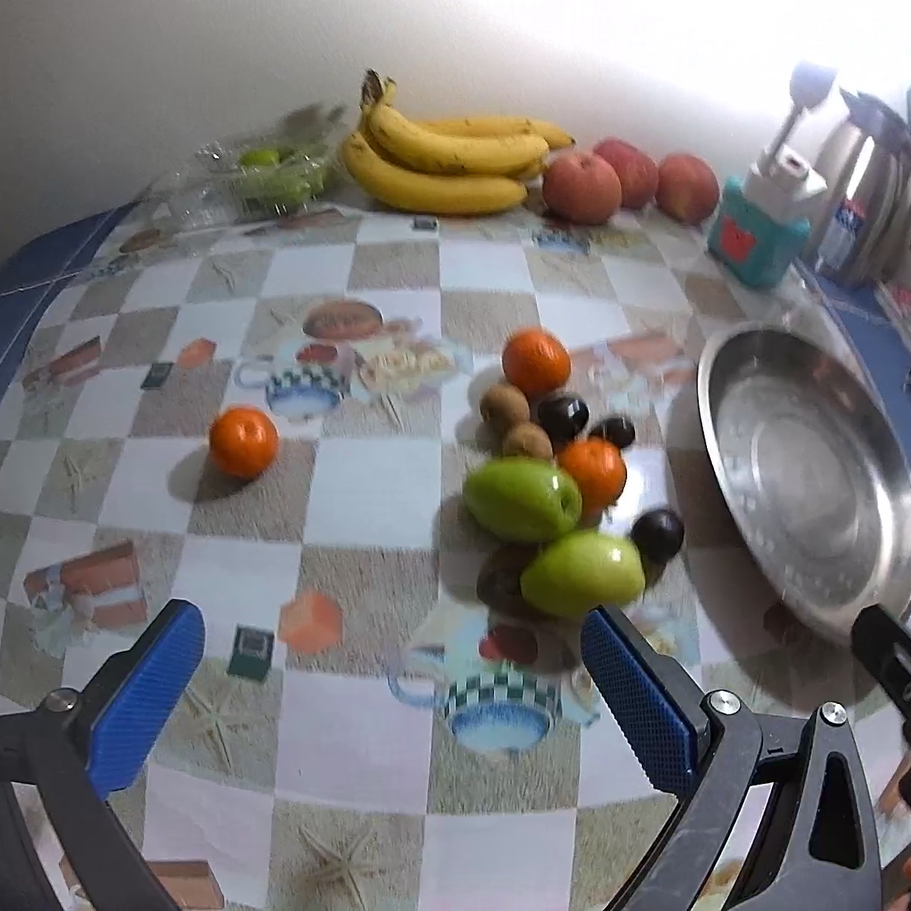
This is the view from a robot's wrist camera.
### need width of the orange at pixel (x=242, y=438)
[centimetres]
3.7 cm.

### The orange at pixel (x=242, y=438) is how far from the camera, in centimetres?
21.9 cm.

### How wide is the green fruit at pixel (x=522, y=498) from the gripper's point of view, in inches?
1.5 in.

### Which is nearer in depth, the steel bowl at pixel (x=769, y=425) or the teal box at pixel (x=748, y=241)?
The steel bowl.

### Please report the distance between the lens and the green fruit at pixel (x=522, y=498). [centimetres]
18.5 cm.

